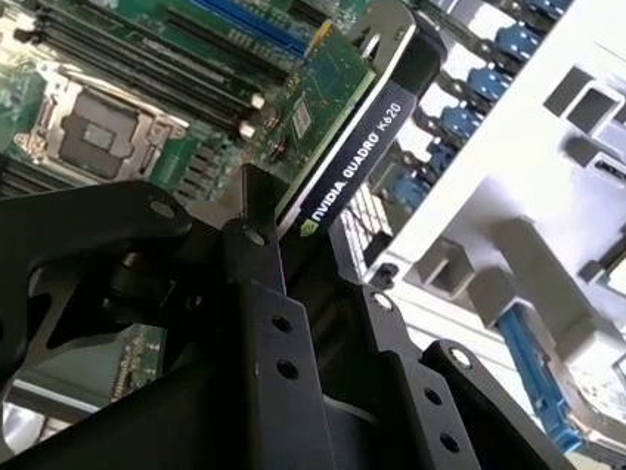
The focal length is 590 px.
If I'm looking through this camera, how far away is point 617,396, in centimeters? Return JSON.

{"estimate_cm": 43.8}

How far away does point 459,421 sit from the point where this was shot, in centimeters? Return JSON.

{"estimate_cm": 9.0}

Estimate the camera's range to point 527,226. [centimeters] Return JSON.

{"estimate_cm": 45.6}

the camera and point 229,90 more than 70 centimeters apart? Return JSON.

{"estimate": false}

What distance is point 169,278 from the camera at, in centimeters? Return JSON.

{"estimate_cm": 10.5}

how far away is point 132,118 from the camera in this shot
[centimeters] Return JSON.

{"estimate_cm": 37.8}

